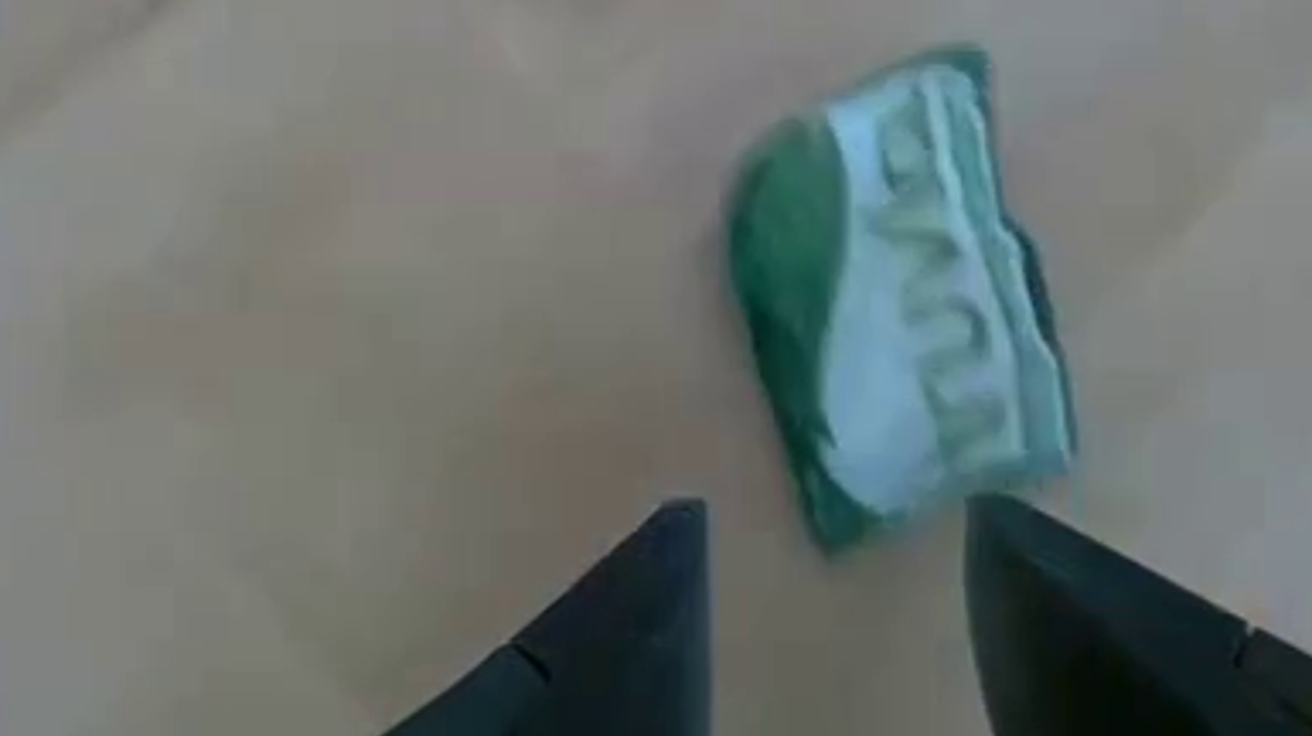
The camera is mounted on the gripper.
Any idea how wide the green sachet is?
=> Best guess: 3 cm.
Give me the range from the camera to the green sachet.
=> The green sachet sits about 11 cm away.
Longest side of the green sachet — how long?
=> About 4 cm, I think.
